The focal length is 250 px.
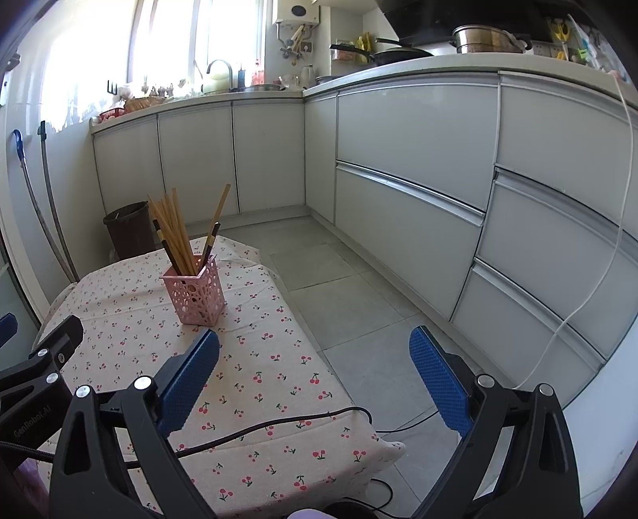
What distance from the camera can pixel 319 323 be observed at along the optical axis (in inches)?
29.72

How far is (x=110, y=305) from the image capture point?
39.9 centimetres

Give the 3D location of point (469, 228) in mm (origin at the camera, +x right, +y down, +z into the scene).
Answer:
(366, -82, 496)

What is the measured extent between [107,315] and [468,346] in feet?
2.93

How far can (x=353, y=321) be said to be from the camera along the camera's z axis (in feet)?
2.49

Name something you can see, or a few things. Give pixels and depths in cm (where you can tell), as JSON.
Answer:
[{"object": "black cable", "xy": [279, 422]}, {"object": "holder", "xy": [195, 292], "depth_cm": 34.3}]

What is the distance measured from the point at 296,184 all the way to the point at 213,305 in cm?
115.4

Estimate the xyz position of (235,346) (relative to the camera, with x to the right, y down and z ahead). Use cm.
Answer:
(-12.0, 12.6, 34.5)

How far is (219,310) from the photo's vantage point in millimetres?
408

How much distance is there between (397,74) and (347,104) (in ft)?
1.08

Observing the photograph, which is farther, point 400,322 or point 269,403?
point 400,322

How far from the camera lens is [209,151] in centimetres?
110.7

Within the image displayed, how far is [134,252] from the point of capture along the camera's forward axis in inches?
36.57

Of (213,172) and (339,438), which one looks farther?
(213,172)

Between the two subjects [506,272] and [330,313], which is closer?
[506,272]

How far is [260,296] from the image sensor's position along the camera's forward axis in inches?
17.82

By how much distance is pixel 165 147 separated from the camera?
991 mm

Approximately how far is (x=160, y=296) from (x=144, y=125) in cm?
103.9
